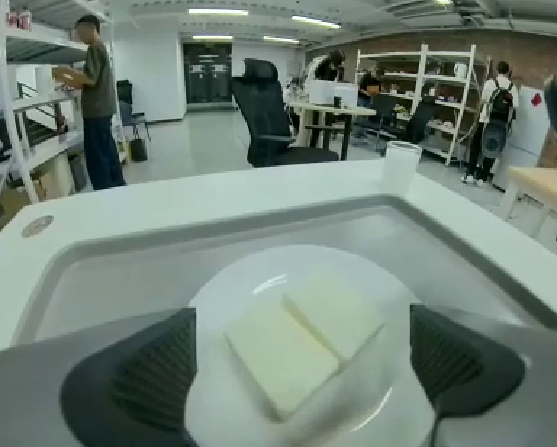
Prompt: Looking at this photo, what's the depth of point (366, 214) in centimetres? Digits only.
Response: 21.6

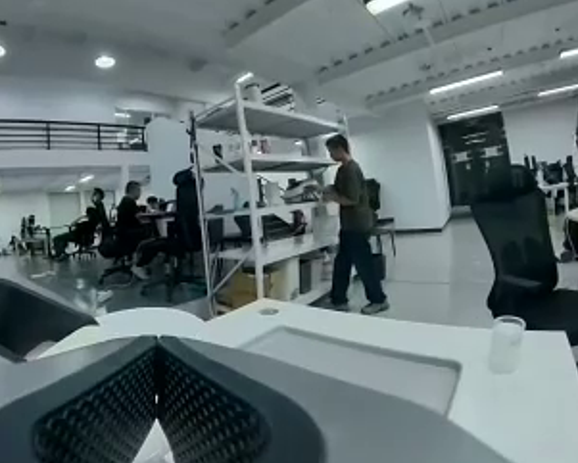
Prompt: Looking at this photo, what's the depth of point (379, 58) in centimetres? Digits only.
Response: 348.4

